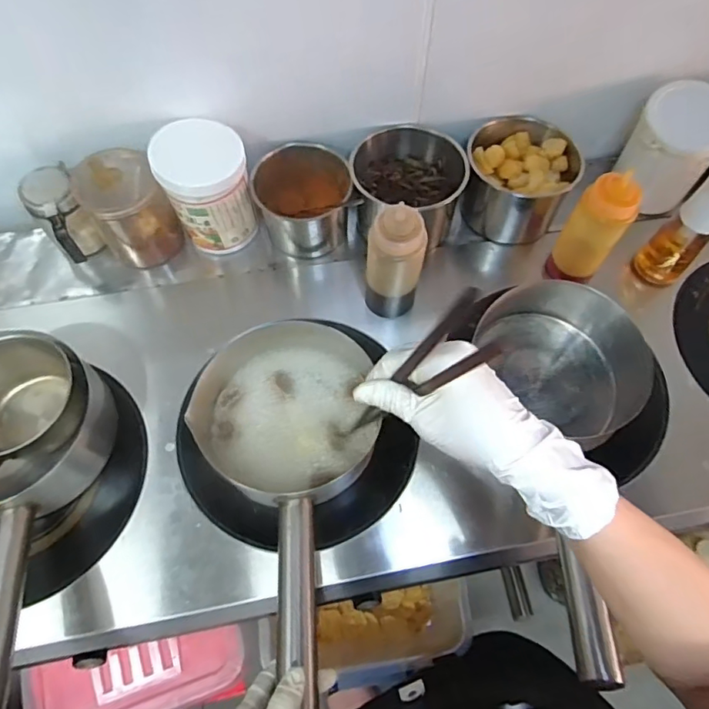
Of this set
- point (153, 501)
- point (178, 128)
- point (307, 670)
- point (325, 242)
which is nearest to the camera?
point (307, 670)

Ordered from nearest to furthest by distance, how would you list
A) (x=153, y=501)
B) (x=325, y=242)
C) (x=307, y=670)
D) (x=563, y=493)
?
(x=563, y=493) < (x=307, y=670) < (x=325, y=242) < (x=153, y=501)

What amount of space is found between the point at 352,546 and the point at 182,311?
0.710 metres

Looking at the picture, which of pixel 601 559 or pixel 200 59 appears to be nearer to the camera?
pixel 601 559

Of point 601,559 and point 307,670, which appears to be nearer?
point 601,559

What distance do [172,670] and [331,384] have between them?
19.50 inches

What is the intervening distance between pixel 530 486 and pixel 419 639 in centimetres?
70.9

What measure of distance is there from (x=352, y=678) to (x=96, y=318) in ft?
2.192

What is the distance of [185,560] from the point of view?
1144mm

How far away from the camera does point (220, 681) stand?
2.527 ft

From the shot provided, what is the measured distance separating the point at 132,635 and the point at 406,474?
15.50 inches

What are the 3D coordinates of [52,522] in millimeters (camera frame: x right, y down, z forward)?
(-351, 196, 632)

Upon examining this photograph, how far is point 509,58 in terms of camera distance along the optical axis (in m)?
0.870

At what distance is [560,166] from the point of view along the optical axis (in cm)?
76.1

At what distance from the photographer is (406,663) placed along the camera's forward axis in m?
0.778

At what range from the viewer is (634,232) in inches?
34.23

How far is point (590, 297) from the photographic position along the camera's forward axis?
0.652 metres

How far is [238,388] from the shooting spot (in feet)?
2.195

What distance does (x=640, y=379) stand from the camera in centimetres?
61.8

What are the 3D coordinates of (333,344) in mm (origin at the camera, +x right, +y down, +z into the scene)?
(-26, -13, 685)

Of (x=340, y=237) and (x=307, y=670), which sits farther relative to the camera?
(x=340, y=237)

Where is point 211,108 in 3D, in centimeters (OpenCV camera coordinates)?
(-26.6, -46.1, 100.0)

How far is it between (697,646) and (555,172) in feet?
2.098
